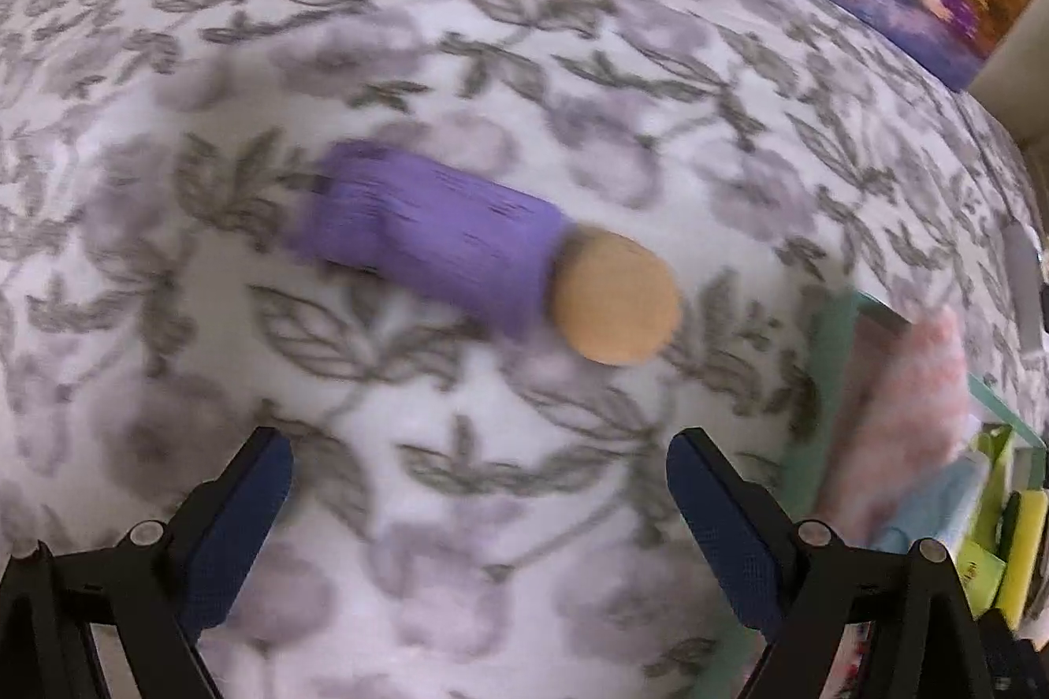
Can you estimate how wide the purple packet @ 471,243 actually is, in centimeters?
That'd be about 4.5 cm.
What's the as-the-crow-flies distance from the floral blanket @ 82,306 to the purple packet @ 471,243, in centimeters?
About 18.6 cm.
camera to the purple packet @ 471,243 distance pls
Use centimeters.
The camera is 16.1 cm from the purple packet @ 471,243.
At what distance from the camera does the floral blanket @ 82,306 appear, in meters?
0.173 m.
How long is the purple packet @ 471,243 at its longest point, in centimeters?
around 9.2 cm
